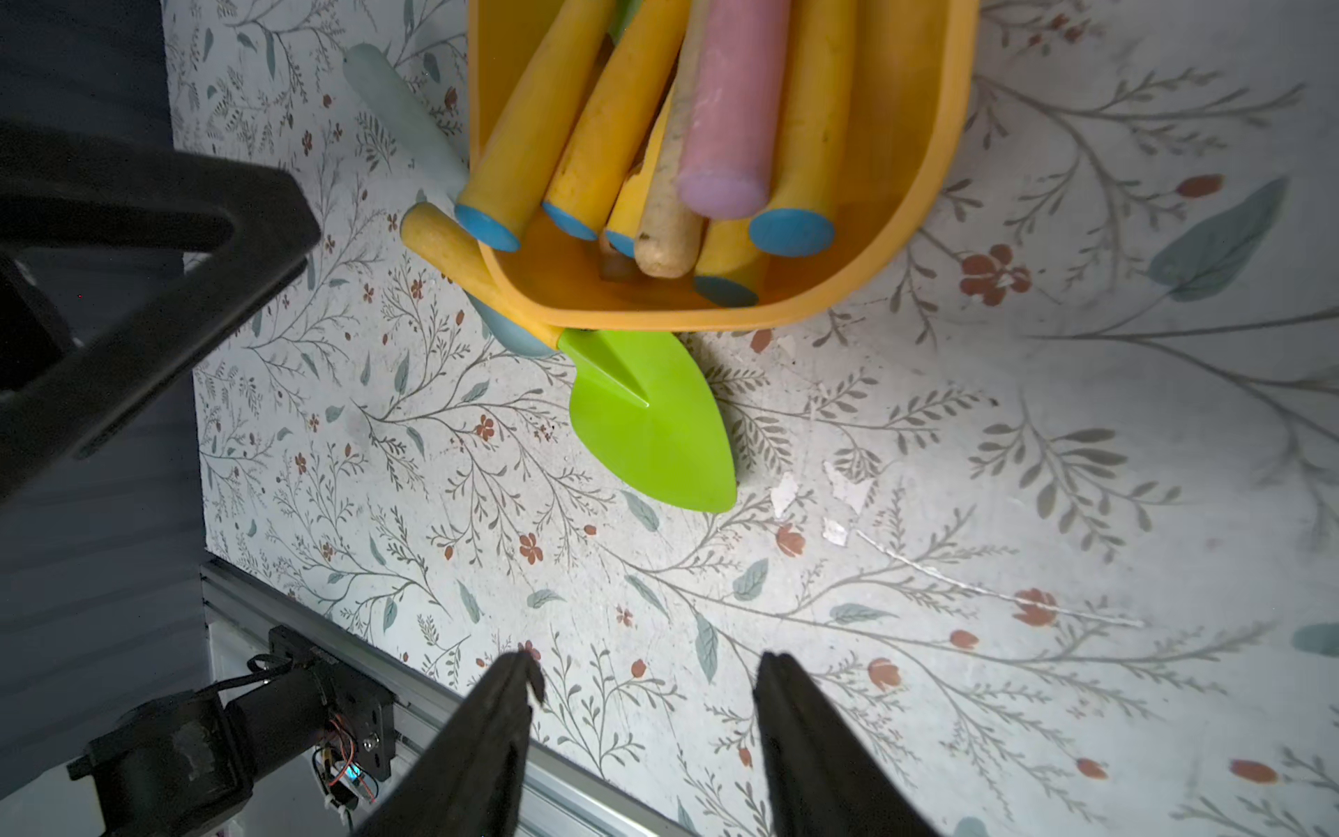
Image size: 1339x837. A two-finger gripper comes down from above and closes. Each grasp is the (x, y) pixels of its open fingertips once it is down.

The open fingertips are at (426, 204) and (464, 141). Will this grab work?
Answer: No

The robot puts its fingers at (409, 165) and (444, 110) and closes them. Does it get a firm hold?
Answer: Yes

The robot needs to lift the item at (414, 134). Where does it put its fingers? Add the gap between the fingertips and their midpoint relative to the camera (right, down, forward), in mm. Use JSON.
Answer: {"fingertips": [[401, 158], [439, 97]], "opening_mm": 47, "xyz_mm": [-141, -162, 290]}

